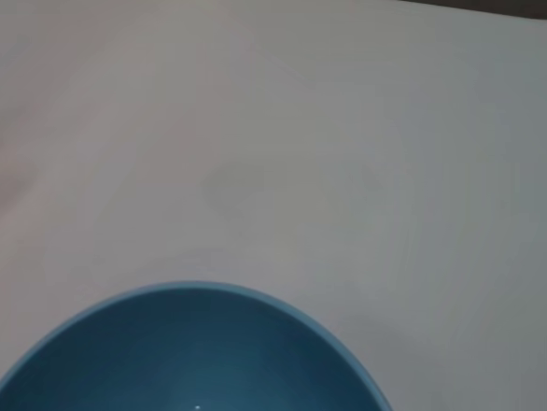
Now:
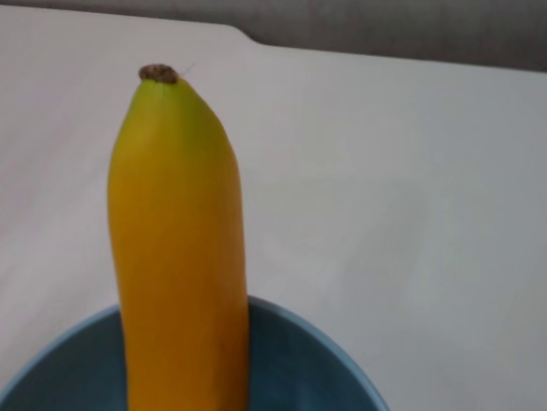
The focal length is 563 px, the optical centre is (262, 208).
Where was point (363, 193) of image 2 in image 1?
[260, 107]
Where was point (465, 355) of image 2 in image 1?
[331, 241]
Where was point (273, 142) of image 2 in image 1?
[180, 59]
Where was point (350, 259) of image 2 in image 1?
[241, 163]
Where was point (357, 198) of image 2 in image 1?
[253, 111]
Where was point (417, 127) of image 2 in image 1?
[317, 50]
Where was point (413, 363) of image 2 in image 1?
[285, 249]
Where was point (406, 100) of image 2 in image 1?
[310, 26]
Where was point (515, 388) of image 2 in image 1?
[370, 267]
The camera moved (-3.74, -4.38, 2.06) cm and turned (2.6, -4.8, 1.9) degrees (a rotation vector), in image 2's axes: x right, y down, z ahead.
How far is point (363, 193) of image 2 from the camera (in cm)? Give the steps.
Same point in image 1: (260, 107)
Lens distortion: small
Corrected for the turn = (260, 107) rotated by (-2.6, 4.8, -1.9) degrees = (304, 132)
Disparity in y = 132 - 193 = -61 px
Pixels from centre = 132 - 208 = -76 px
Depth = (focal length * move down - pixels from centre * move ahead) / disparity = (563 * (-4.38) - (-76) * 2.06) / (-61) = (-2465.94 - (-156.56)) / (-61) = -2309.38 / (-61) = 37.9 cm
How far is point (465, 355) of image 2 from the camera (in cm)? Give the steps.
Same point in image 1: (331, 241)
Lens distortion: small
Corrected for the turn = (331, 241) rotated by (-2.6, 4.8, -1.9) degrees = (381, 264)
Disparity in y = 264 - 355 = -91 px
Pixels from centre = 264 - 208 = 56 px
Depth = (focal length * move down - pixels from centre * move ahead) / disparity = (563 * (-4.38) - 56 * 2.06) / (-91) = (-2465.94 - 115.36) / (-91) = -2581.3 / (-91) = 28.4 cm
